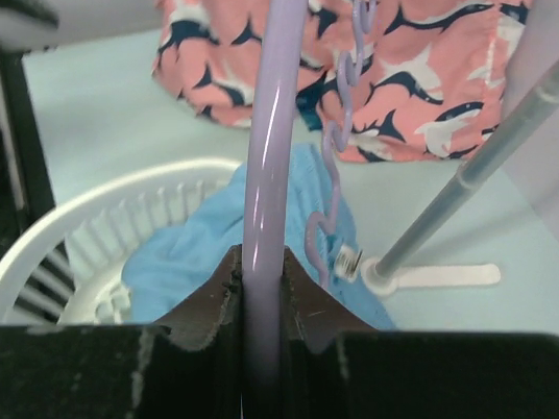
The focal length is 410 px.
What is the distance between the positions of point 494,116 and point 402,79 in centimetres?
16.0

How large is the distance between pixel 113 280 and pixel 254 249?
471 millimetres

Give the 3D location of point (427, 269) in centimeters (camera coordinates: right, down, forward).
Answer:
(21.0, 8.5, 58.7)

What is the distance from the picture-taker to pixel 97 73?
68.0 cm

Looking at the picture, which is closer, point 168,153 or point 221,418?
point 221,418

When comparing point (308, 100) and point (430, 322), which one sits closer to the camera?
point (430, 322)

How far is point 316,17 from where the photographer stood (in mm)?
533

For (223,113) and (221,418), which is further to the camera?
(223,113)

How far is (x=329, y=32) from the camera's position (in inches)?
21.63

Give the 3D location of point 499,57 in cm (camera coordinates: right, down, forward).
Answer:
(31.6, -21.9, 59.1)

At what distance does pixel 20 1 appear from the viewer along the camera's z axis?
212mm

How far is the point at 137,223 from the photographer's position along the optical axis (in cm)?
48.3

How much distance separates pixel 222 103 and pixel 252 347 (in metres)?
0.543

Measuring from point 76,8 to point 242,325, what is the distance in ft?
2.714

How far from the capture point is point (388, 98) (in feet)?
2.100

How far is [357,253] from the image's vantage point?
42.5cm

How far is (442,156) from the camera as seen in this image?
679mm

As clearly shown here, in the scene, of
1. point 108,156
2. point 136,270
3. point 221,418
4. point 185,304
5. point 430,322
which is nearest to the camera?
point 221,418

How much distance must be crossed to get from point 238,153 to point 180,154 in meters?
0.090

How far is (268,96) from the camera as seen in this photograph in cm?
10.5

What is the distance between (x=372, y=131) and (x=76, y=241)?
451 millimetres

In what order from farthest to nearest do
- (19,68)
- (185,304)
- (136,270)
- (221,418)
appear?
(19,68) → (136,270) → (185,304) → (221,418)

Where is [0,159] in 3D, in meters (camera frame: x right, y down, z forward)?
(-0.391, -0.070, 0.552)
